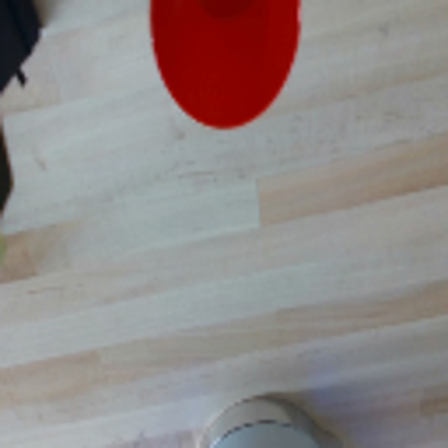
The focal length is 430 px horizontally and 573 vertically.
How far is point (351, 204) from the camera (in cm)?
34.6
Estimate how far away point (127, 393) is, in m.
0.428
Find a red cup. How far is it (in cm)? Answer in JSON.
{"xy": [225, 57], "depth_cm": 25.5}
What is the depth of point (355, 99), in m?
0.310
